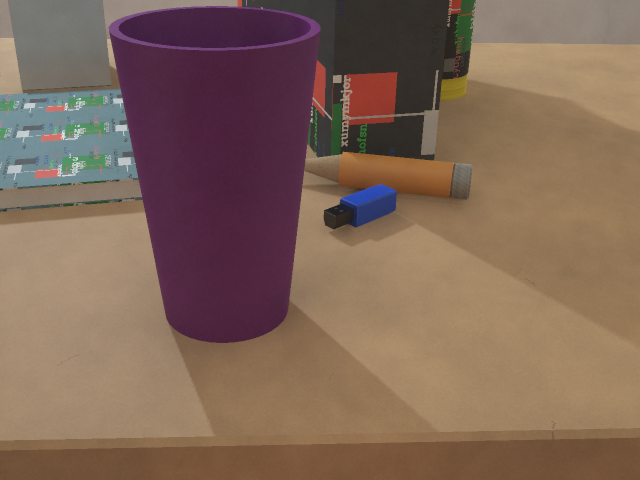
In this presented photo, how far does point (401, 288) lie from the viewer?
305 millimetres

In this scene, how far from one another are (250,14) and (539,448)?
0.567ft

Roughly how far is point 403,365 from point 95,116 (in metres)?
0.275

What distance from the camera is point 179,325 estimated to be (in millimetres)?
271

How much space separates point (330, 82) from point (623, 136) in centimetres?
20.4

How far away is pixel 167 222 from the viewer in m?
0.247

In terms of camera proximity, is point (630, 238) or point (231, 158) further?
point (630, 238)

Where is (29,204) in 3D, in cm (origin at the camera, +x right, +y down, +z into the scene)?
(-13.8, -1.7, 36.2)

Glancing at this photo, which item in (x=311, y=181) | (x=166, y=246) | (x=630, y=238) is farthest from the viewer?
(x=311, y=181)

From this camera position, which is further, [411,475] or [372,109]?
[372,109]

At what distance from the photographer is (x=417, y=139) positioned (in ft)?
1.350

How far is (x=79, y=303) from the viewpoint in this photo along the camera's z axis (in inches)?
11.39

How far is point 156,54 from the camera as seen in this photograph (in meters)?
0.215

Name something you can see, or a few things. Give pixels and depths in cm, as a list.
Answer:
- marker [395, 174]: 37.9 cm

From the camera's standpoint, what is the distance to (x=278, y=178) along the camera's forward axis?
9.56 inches

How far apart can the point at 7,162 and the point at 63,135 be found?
4.4 centimetres

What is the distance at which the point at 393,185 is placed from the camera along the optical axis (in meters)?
0.381

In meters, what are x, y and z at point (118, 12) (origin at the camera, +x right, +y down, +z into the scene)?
(-0.932, -1.053, 3.526)
